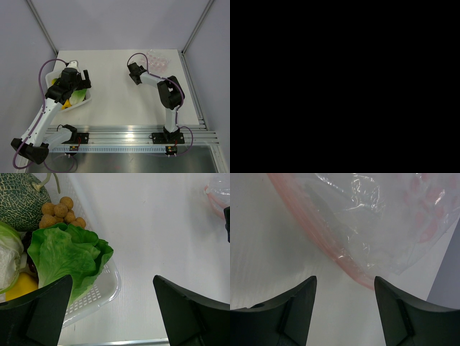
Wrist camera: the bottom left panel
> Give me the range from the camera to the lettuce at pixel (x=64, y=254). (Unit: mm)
199
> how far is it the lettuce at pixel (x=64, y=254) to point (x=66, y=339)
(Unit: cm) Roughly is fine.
26
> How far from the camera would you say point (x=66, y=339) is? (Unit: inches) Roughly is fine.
14
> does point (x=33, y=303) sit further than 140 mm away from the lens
no
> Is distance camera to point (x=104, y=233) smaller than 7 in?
no
